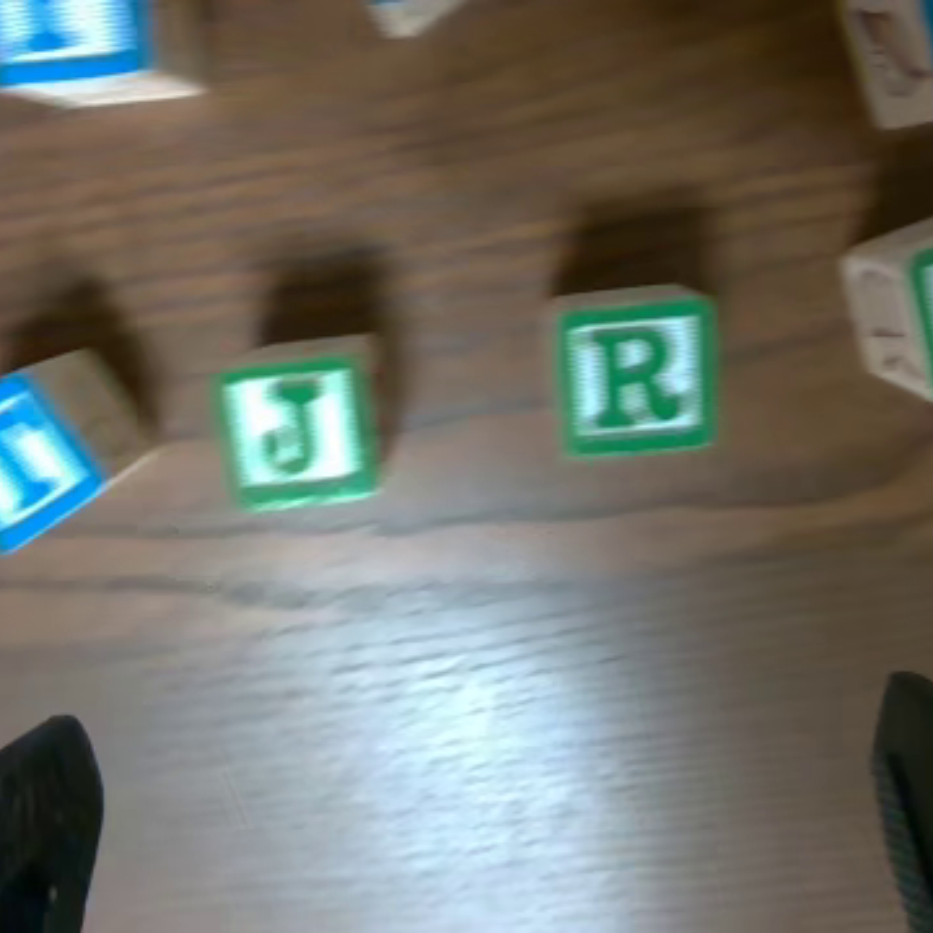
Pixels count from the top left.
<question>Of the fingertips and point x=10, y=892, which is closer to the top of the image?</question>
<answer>the fingertips</answer>
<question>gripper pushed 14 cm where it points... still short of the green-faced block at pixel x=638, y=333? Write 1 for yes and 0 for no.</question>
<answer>0</answer>
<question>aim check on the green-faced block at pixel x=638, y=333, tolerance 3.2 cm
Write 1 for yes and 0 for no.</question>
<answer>0</answer>
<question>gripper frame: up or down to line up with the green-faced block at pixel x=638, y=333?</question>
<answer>up</answer>
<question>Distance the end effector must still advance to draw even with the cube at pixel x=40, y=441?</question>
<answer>8.8 cm</answer>
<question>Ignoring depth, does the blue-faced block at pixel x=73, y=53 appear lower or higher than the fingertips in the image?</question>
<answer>higher</answer>
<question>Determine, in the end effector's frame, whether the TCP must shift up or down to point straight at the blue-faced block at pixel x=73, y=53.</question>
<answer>up</answer>
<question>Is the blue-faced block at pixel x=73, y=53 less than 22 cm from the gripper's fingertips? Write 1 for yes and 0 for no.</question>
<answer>1</answer>
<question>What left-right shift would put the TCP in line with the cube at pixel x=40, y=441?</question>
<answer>left by 8.8 cm</answer>
